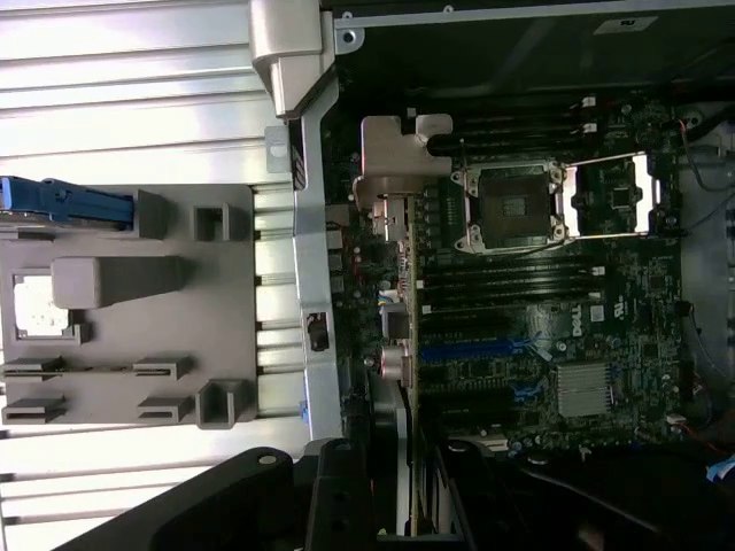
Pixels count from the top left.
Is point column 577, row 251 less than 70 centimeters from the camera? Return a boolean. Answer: true
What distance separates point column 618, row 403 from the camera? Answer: roughly 38.8 centimeters
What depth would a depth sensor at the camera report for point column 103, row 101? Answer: roughly 38.4 centimeters
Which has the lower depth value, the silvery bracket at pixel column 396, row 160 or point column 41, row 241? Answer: the silvery bracket at pixel column 396, row 160
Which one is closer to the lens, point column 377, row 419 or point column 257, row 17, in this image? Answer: point column 377, row 419
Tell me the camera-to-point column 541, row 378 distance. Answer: roughly 38.6 centimeters
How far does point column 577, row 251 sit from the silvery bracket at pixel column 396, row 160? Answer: roughly 29.8 centimeters
